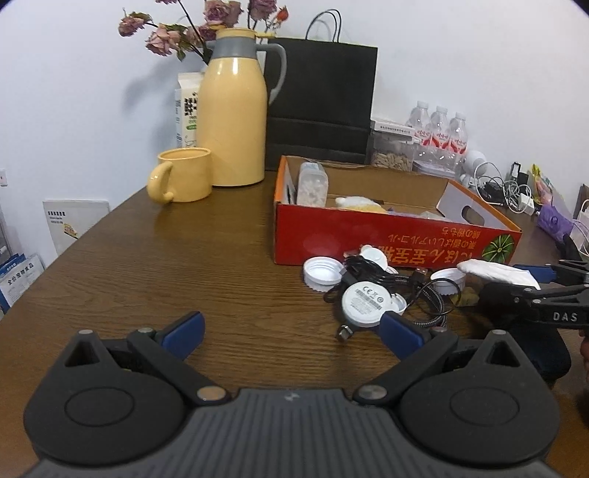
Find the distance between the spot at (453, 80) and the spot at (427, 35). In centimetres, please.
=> Around 14.8 centimeters.
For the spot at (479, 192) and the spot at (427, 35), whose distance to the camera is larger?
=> Probably the spot at (479, 192).
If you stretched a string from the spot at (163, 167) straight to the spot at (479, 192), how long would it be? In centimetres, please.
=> Estimated: 83.8 centimeters.
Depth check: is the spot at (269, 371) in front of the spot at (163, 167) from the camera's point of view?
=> yes
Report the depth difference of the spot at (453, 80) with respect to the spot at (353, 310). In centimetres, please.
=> It's 36.9 centimeters farther away.
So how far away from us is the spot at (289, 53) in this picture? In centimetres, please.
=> Approximately 51.2 centimeters.
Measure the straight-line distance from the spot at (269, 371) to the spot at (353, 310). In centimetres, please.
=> My estimate is 8.0 centimeters.
